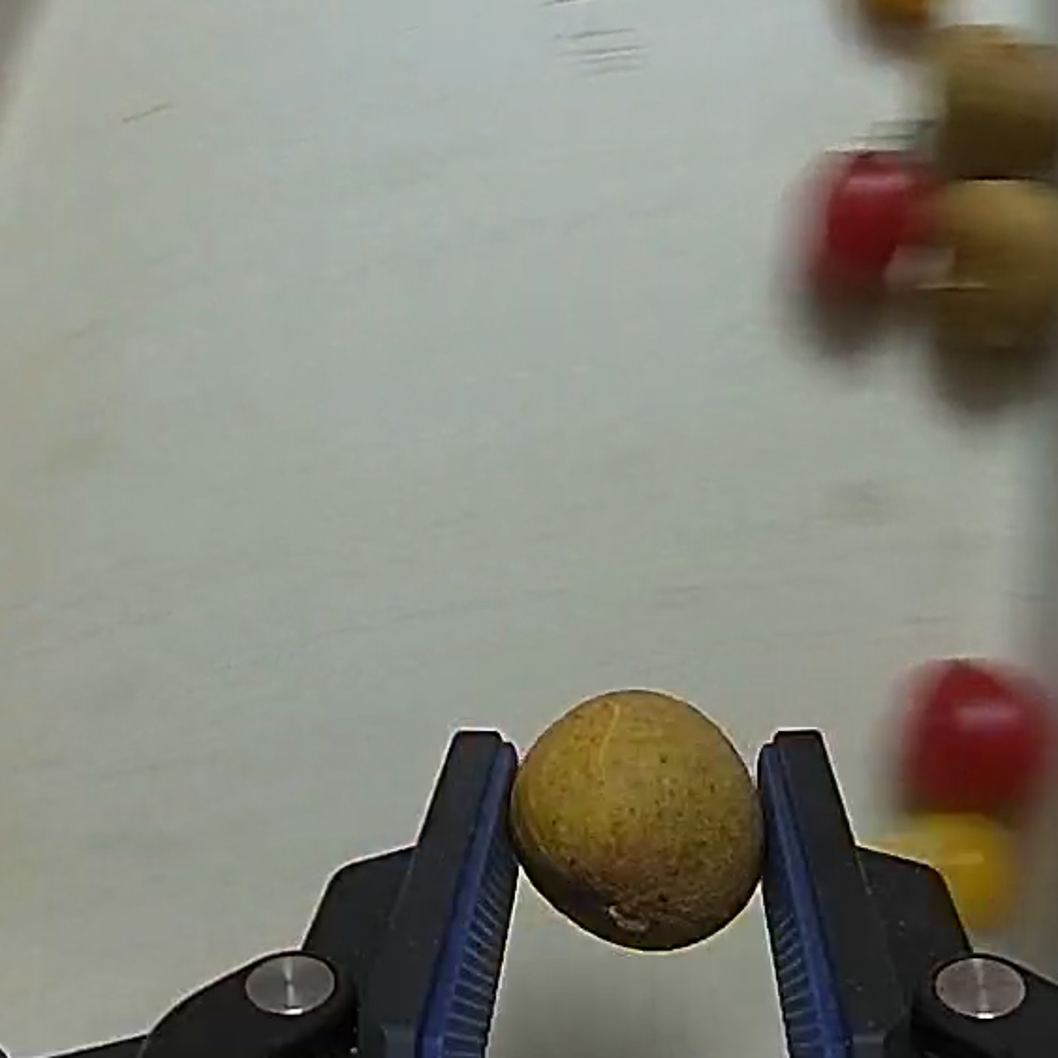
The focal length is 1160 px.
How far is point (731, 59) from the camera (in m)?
0.205
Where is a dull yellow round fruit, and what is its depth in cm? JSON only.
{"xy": [632, 799], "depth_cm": 10.7}
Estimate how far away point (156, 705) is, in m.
0.174
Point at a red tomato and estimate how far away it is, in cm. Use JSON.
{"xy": [978, 748], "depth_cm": 16.5}
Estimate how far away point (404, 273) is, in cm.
19.2
